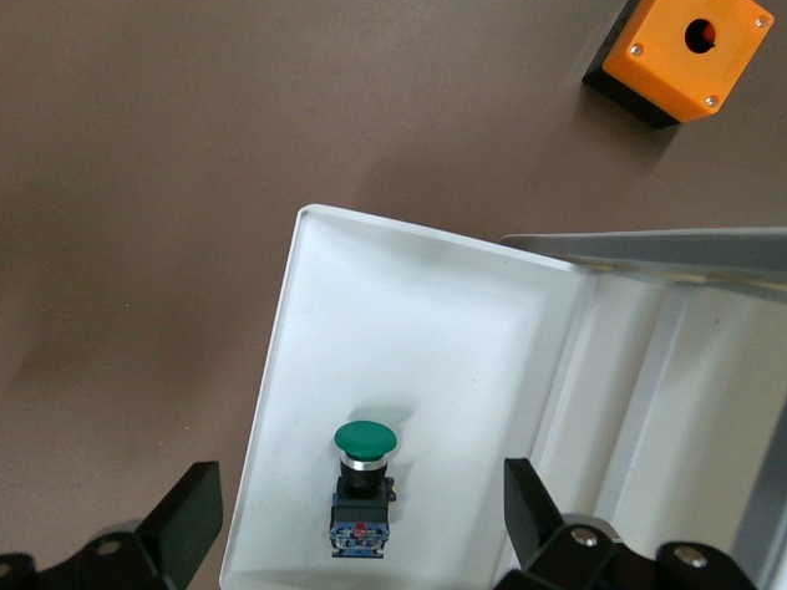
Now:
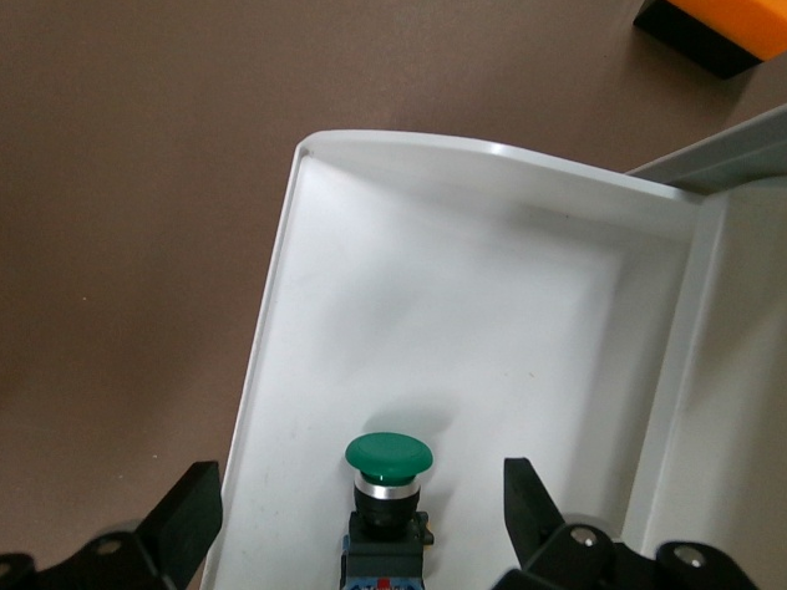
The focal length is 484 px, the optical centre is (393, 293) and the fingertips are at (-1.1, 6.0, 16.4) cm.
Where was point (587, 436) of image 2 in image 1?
[514, 425]
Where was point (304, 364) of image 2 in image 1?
[305, 371]
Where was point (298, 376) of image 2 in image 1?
[300, 380]
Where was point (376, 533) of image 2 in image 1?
[355, 493]
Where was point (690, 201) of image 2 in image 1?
[580, 273]
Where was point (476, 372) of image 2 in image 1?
[432, 378]
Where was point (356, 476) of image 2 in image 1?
[342, 453]
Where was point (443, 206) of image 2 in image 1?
[410, 254]
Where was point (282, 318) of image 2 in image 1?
[288, 337]
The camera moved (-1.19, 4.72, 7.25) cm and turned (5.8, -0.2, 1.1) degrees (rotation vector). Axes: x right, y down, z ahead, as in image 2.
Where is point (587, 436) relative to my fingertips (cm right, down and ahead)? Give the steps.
Match in image 1: (514, 425)
Lens distortion: small
With the camera's turn undone = (514, 425) rotated by (-5.8, 0.2, -1.1) degrees = (523, 477)
Shift in x = 523 - 587 = -64 px
Pixels from centre = 523 - 393 = 130 px
Depth = (focal length * move right - pixels from centre * move ahead) / shift = (484 * (-1.19) - 130 * 7.25) / (-64) = (-575.96 - 942.5) / (-64) = -1518.46 / (-64) = 23.7 cm
Right of the camera = (x - centre x) * depth / focal length = (587 - 393) * 23.7 / 484 = 9.5 cm
Down from the camera = (y - centre y) * depth / focal length = (436 - 293) * 23.7 / 484 = 7.0 cm
Offset = (right, down, depth) - fingertips = (9.5, 7.0, 23.7) - (-1.1, 6.0, 16.4) = (10.6, 1.0, 7.3) cm
Between the fingers? no
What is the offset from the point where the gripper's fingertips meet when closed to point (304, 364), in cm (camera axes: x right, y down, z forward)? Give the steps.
Match in image 1: (305, 371)
Lens distortion: small
With the camera's turn undone = (305, 371) rotated by (-5.8, 0.2, -1.1) degrees = (307, 424)
Shift in y = 424 - 364 = 60 px
Pixels from centre = 424 - 293 = 131 px
Depth = (focal length * move down - pixels from centre * move ahead) / shift = (484 * 4.72 - 131 * 7.25) / 60 = (2284.48 - 949.75) / 60 = 1334.73 / 60 = 22.2 cm
Right of the camera = (x - centre x) * depth / focal length = (304 - 393) * 22.2 / 484 = -4.1 cm
Down from the camera = (y - centre y) * depth / focal length = (364 - 293) * 22.2 / 484 = 3.3 cm
Offset = (right, down, depth) - fingertips = (-4.1, 3.3, 22.2) - (-1.1, 6.0, 16.4) = (-3.0, -2.7, 5.8) cm
Between the fingers? no
